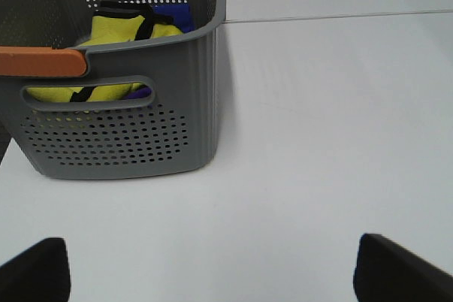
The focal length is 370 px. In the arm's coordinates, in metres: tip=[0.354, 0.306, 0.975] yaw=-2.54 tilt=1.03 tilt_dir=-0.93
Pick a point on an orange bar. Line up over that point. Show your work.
Orange bar: at (28, 61)
Spot straight below the gripper: below the image
Offset right in the image ≈ -0.145 m
Offset up in the image ≈ 0.194 m
Image right, in the arm's axes = (cos(yaw), sin(yaw)) = (cos(-2.54), sin(-2.54)) = (-0.824, -0.566)
Image up, in the arm's axes = (-sin(yaw), cos(yaw)) = (0.566, -0.824)
Move = offset right * image right + offset up * image up = -0.145 * (-0.824, -0.566) + 0.194 * (0.566, -0.824) = (0.229, -0.078) m
Goal = tip + move = (0.354, 0.306) + (0.229, -0.078) = (0.583, 0.228) m
Distance to move = sqrt(0.229^2 + (-0.078)^2) = 0.242 m
Lined up before the move (within 0.02 m)? 0.242 >= 0.02, so no
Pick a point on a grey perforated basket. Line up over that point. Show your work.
Grey perforated basket: at (123, 128)
Spot straight below the gripper: below the image
Offset right in the image ≈ -0.090 m
Offset up in the image ≈ 0.204 m
Image right, in the arm's axes = (cos(yaw), sin(yaw)) = (cos(-2.54), sin(-2.54)) = (-0.824, -0.566)
Image up, in the arm's axes = (-sin(yaw), cos(yaw)) = (0.566, -0.824)
Move = offset right * image right + offset up * image up = -0.090 * (-0.824, -0.566) + 0.204 * (0.566, -0.824) = (0.190, -0.117) m
Goal = tip + move = (0.354, 0.306) + (0.190, -0.117) = (0.544, 0.189) m
Distance to move = sqrt(0.190^2 + (-0.117)^2) = 0.223 m
Lined up before the move (within 0.02 m)? 0.223 >= 0.02, so no
